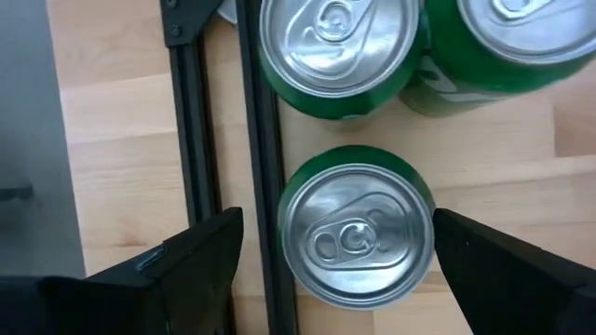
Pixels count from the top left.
### Is the black frame rail at <265, 167> nearer to the camera than the point at <296, 222>, or the other way round? Answer in JSON.
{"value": "point at <296, 222>"}

### What's the length of the vector from the black frame rail at <265, 167> to the green can at <357, 232> (centimetres)? Answer in JSON.
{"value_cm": 13.8}

### Between the point at <446, 234> and the green can at <357, 232>, what's closest to the camera? Answer in JSON.
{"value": "point at <446, 234>"}

